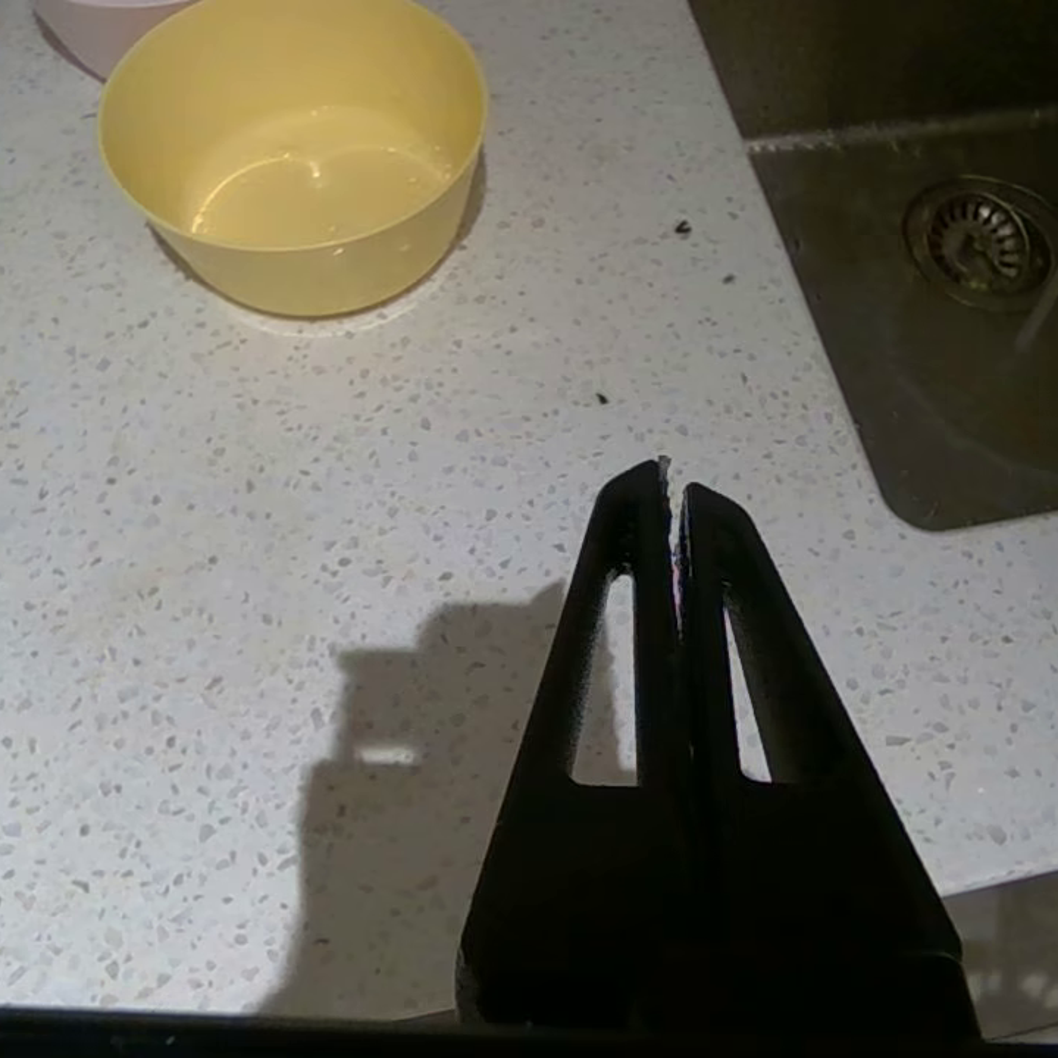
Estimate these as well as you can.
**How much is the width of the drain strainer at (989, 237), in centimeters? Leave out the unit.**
9.9

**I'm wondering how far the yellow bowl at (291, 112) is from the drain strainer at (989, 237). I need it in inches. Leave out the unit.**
19.1

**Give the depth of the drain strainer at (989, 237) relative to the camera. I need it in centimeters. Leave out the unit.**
64.3

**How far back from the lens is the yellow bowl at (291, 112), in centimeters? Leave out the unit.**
33.8

